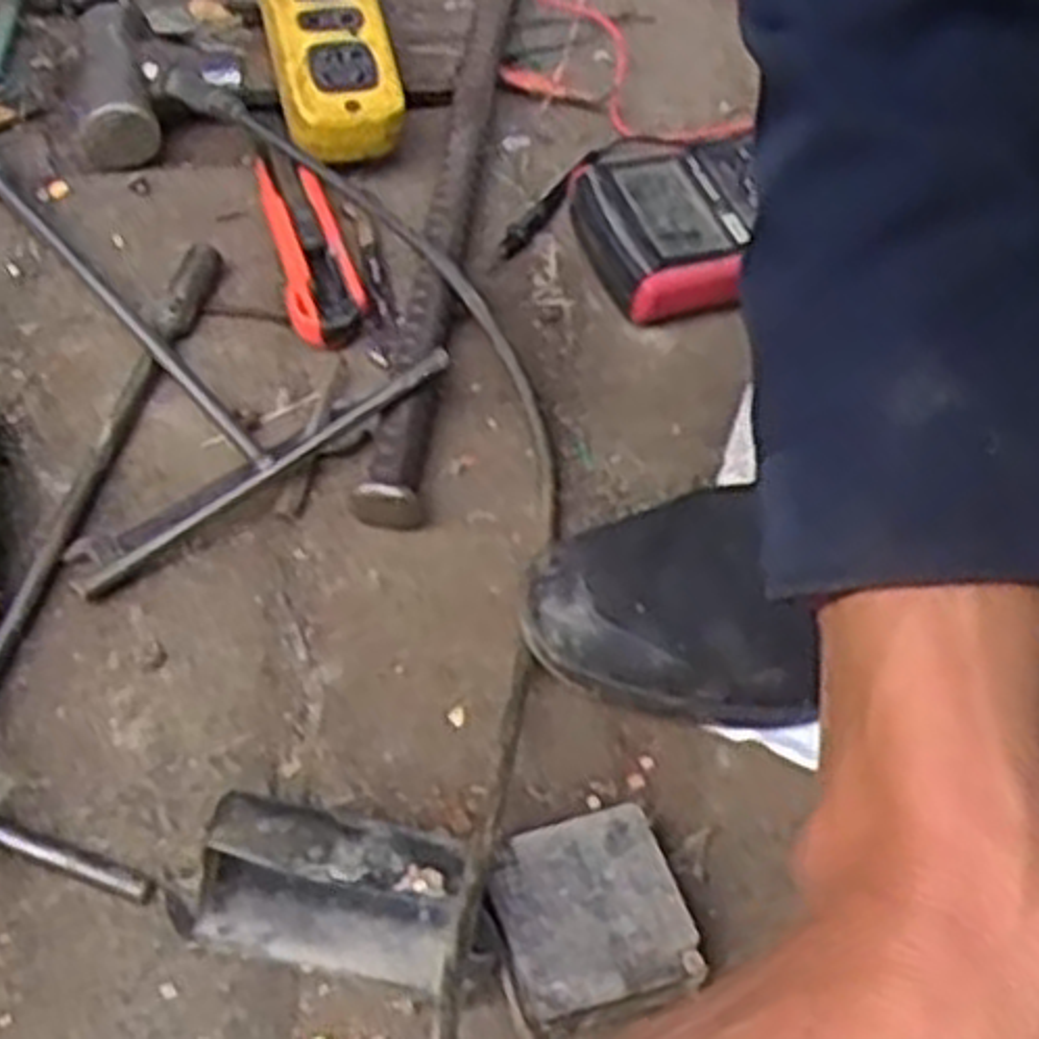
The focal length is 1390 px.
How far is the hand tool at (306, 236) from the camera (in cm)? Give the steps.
Opposite edges: (264, 146), (330, 350)
Physical span across the line of sight ≈ 10.2 cm
Apparent span = √((330 - 264)² + (350 - 146)²) = 214 px
Distance = focal length · physical span / apparent span = 1390 · 10.2 / 214 = 66.3 cm
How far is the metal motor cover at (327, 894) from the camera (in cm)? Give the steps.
Opposite edges: (202, 859), (456, 917)
Physical span across the line of sight ≈ 8.7 cm
Apparent span = √((456 - 202)² + (917 - 859)²) = 261 px
Distance = focal length · physical span / apparent span = 1390 · 8.7 / 261 = 46.3 cm
